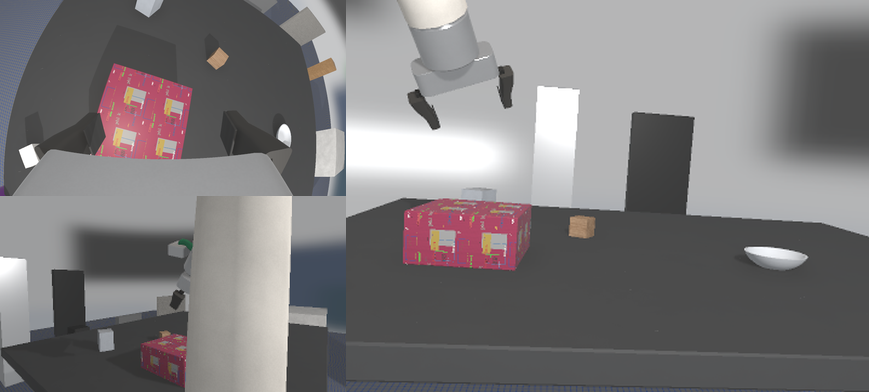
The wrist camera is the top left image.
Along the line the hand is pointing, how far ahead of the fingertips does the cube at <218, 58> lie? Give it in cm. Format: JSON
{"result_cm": 26.2}
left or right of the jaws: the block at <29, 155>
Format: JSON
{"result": "left"}
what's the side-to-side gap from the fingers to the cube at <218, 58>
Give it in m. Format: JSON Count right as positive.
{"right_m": 0.108}
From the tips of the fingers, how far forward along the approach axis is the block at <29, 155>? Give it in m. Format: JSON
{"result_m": 0.031}
